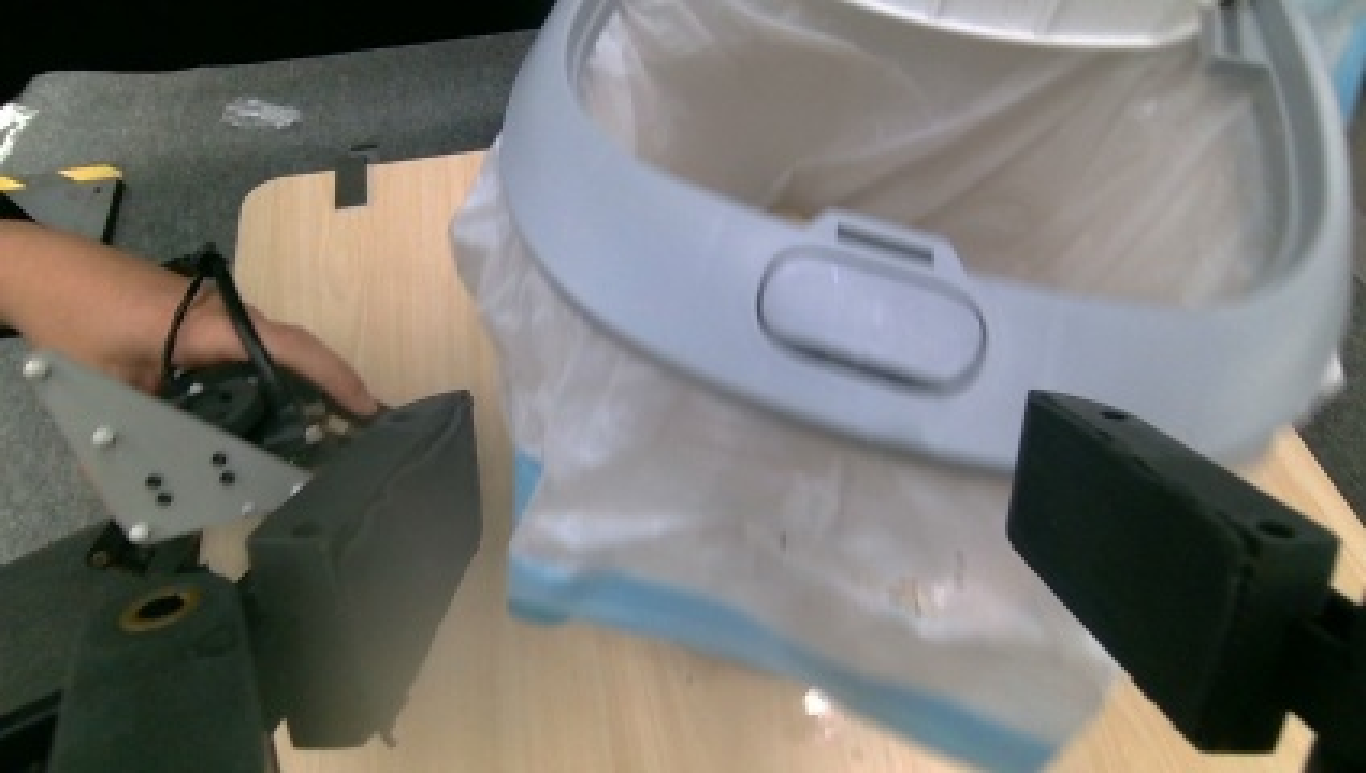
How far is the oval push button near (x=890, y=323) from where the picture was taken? Roughly 127 millimetres.
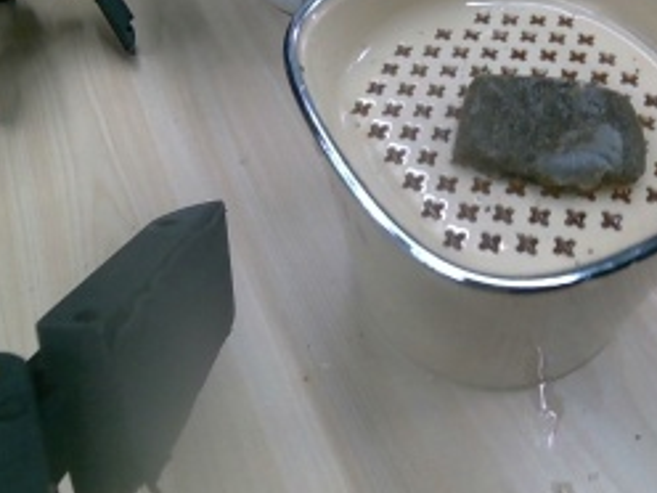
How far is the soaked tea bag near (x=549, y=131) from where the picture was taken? Roughly 190 millimetres.
